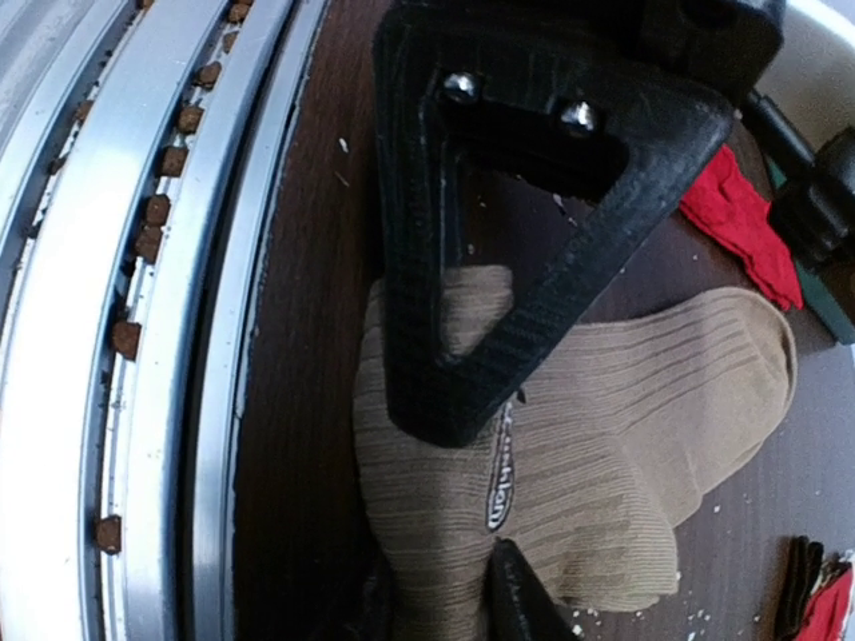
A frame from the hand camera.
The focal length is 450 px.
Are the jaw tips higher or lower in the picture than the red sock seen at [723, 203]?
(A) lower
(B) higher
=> (A) lower
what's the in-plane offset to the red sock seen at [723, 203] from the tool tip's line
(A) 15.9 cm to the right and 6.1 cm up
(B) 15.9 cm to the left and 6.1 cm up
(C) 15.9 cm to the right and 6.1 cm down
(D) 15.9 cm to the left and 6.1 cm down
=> (A) 15.9 cm to the right and 6.1 cm up
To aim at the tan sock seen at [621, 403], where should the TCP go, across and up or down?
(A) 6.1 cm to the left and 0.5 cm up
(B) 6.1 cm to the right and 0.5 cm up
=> (B) 6.1 cm to the right and 0.5 cm up
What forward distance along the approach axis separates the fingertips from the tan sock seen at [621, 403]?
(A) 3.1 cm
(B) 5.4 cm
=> (B) 5.4 cm
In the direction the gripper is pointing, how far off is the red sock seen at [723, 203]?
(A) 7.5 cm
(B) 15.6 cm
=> (B) 15.6 cm
